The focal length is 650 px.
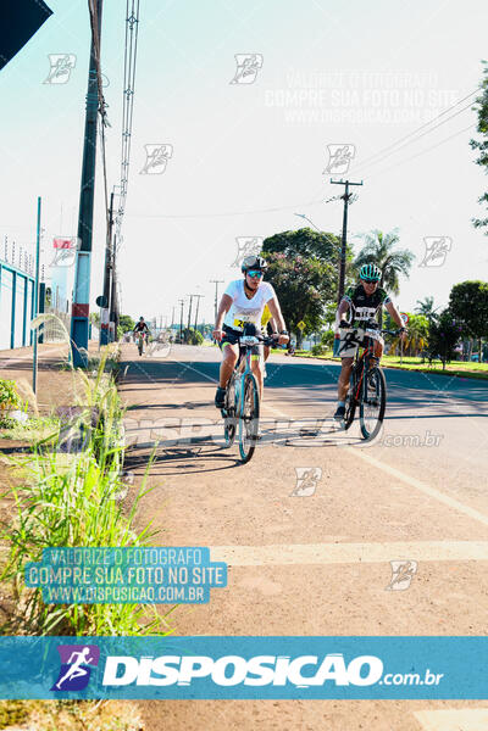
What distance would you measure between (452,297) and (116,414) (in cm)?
3708

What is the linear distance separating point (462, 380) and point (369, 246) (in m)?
35.4

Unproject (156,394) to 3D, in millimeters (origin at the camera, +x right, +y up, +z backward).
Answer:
(-1711, -562, -12750)

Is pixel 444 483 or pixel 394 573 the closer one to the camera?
pixel 394 573

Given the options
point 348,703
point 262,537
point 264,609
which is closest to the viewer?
point 348,703

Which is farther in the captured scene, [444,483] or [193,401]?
[193,401]

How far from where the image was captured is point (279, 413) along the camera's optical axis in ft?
33.2

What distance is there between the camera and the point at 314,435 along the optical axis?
7.94 meters

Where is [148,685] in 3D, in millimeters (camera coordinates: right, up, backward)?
(-348, -1163, -2361)

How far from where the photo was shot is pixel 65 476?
2.84 m

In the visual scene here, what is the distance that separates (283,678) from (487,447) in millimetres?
5614

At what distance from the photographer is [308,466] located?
6145 mm

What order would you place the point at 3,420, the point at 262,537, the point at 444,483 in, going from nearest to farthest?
the point at 262,537, the point at 444,483, the point at 3,420

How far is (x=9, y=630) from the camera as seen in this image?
8.21 feet

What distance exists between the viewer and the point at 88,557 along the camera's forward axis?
260 centimetres

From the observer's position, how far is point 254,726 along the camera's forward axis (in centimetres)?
215

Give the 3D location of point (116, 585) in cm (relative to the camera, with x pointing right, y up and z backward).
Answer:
(-50, -86, -253)

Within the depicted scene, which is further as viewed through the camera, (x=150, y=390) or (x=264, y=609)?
(x=150, y=390)

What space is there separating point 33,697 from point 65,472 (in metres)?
1.11

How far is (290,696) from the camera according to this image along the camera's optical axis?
7.71ft

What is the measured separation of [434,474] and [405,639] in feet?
11.0

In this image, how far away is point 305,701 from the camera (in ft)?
7.59

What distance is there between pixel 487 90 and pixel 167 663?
28544mm
